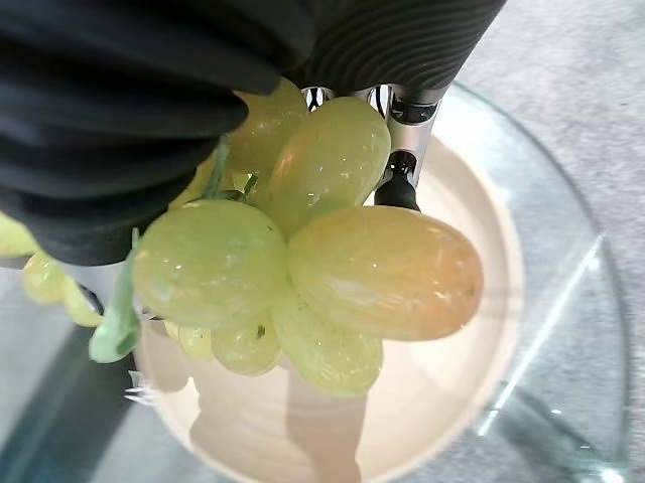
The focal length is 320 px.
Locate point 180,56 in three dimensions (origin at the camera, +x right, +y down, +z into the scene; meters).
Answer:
(-0.018, -0.029, 0.046)

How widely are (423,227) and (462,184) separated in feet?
0.389

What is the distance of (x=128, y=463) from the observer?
0.200 meters

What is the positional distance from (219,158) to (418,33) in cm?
5.6

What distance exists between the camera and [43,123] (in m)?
0.043

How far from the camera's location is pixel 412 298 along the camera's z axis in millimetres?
63

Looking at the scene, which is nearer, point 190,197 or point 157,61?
point 157,61

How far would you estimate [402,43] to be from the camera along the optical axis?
0.231 feet

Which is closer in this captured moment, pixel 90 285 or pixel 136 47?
pixel 136 47

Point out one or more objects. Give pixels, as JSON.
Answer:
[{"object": "plate", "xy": [474, 342]}, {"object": "grapes", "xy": [301, 263]}]

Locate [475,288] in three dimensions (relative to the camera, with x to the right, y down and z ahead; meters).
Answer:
(0.034, 0.006, 0.064)

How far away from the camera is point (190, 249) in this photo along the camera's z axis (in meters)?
0.067

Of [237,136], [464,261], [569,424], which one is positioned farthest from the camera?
[569,424]

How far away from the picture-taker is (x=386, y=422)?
149 millimetres

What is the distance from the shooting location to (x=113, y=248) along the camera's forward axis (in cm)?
6.3

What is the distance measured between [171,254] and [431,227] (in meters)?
0.056

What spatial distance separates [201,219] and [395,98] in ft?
0.233

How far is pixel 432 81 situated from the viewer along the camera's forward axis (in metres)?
0.085
